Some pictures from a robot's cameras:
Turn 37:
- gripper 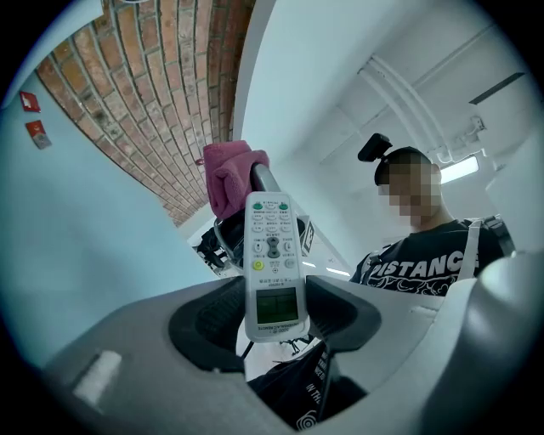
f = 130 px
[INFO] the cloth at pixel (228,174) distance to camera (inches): 4.5
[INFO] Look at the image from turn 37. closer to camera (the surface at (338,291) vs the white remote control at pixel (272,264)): surface at (338,291)
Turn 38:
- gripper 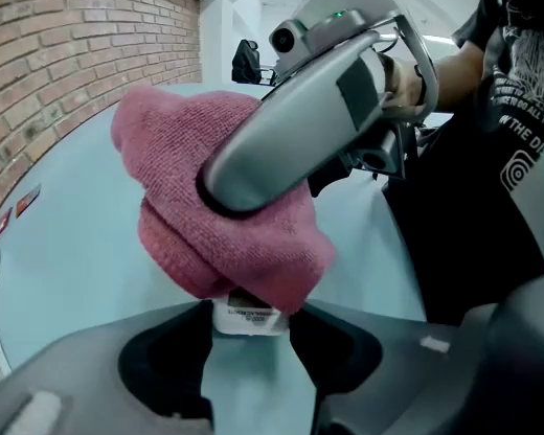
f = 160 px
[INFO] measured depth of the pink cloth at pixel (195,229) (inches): 2.3
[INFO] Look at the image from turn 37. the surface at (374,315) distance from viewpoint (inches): 1.7
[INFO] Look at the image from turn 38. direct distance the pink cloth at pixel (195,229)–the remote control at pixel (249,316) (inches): 2.1
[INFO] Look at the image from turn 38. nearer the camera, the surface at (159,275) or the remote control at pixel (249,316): remote control at pixel (249,316)
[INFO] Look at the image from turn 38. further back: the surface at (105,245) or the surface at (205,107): surface at (105,245)
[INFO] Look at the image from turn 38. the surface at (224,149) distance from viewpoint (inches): 2.0
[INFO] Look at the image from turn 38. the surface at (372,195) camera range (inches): 8.0
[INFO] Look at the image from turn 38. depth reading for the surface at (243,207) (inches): 2.5
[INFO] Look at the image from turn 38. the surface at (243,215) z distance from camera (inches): 2.7
